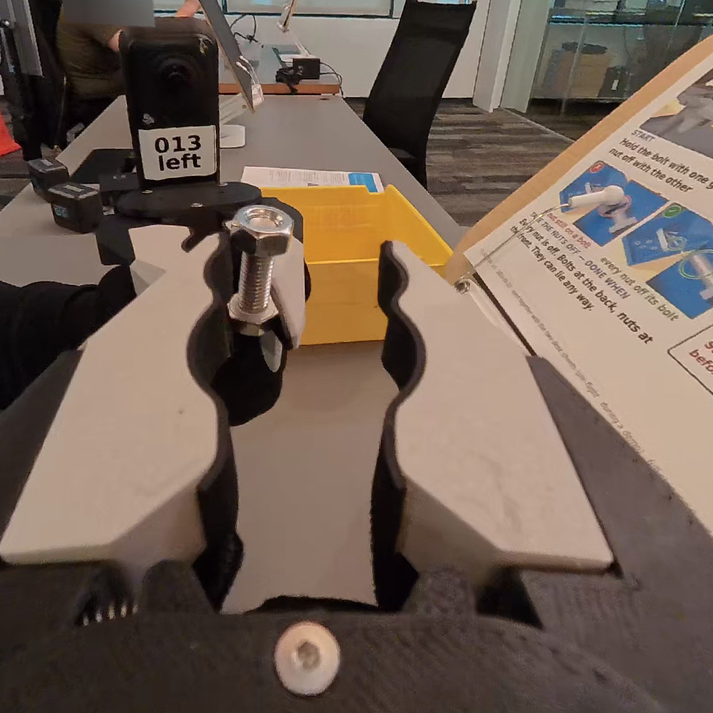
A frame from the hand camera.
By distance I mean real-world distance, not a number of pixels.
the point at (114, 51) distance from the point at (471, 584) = 2482 mm
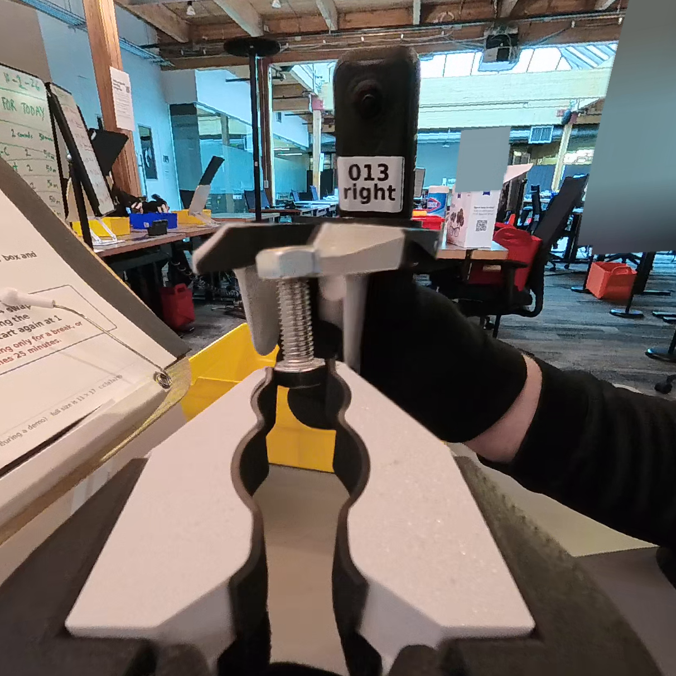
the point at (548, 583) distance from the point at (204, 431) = 72 mm
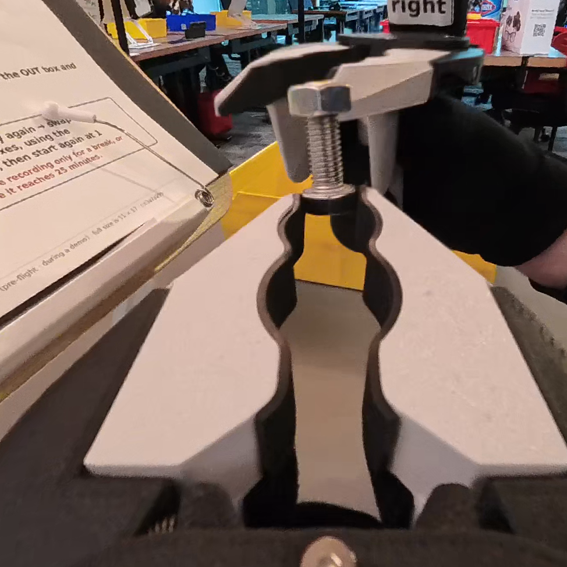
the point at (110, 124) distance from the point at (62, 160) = 31 mm
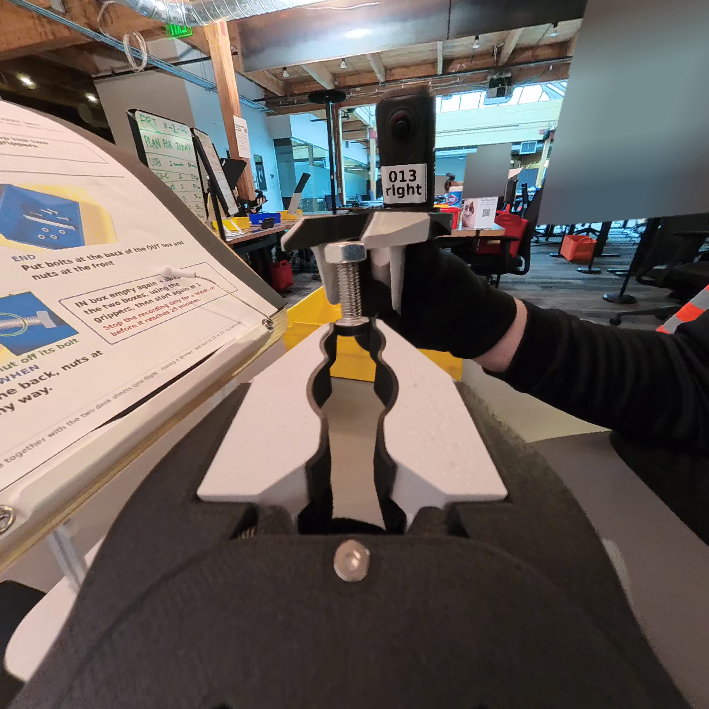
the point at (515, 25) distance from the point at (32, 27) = 5793 mm
